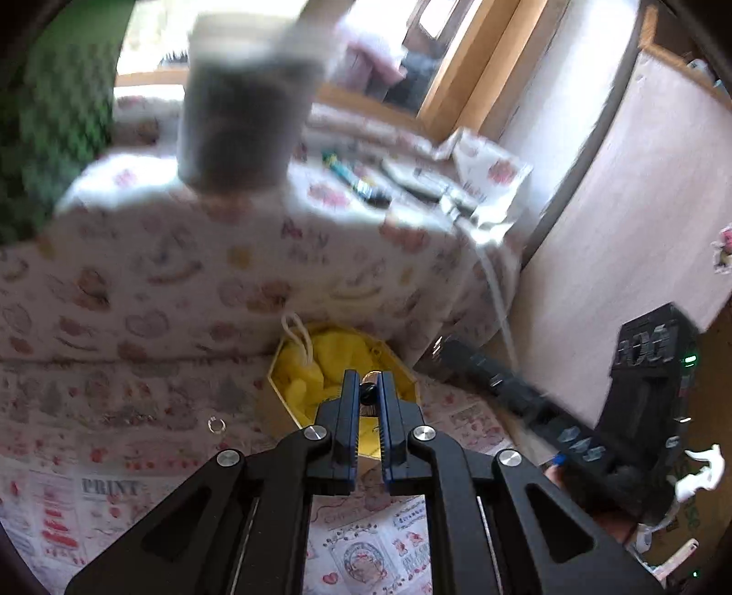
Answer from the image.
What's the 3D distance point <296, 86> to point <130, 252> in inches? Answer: ~5.1 inches
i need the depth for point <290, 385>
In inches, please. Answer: ~6.6 inches
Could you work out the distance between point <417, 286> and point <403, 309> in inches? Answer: ~1.1 inches
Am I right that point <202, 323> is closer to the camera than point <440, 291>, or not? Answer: yes
